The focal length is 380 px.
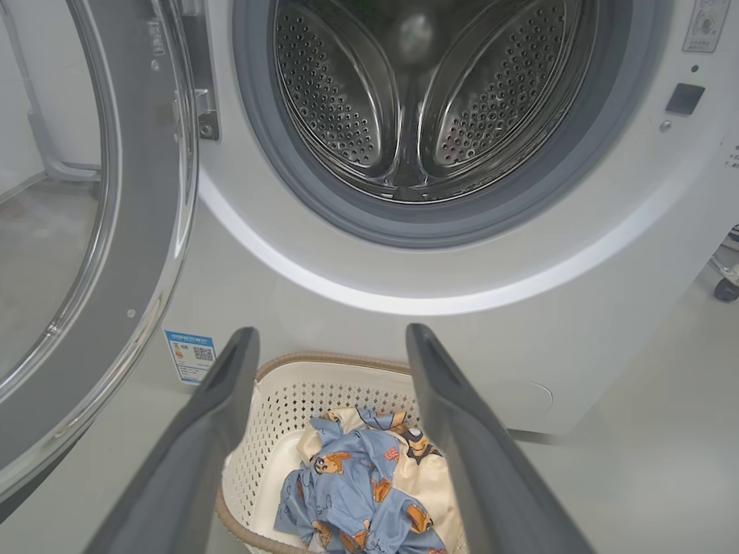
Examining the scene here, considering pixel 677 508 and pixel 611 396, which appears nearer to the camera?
pixel 677 508

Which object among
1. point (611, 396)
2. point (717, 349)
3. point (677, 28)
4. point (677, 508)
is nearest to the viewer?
point (677, 28)

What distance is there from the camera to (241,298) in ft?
1.450

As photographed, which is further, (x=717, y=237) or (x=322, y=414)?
(x=322, y=414)

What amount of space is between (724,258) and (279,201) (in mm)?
1350

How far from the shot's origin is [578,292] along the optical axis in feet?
1.358

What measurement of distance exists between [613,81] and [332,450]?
448mm

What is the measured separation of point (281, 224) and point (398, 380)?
0.242 meters

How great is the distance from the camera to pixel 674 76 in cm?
30.8

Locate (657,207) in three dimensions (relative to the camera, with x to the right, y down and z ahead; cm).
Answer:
(25.3, -6.2, 36.0)

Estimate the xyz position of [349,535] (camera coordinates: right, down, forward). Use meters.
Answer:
(-0.019, 0.246, 0.371)

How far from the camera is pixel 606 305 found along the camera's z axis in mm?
421

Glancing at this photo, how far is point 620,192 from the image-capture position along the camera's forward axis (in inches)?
14.41

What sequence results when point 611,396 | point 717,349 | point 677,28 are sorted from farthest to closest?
point 717,349, point 611,396, point 677,28

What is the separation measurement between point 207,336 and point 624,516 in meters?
0.581

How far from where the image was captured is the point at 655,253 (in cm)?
38.3

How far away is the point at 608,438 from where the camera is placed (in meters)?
0.617

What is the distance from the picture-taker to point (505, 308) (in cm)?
43.0

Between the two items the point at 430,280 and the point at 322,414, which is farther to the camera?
the point at 322,414

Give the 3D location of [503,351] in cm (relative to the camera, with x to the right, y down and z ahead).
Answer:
(15.3, 8.5, 46.8)

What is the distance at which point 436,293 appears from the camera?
17.51 inches

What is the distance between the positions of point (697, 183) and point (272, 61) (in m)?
0.369

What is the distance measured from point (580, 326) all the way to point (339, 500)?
31.2 cm
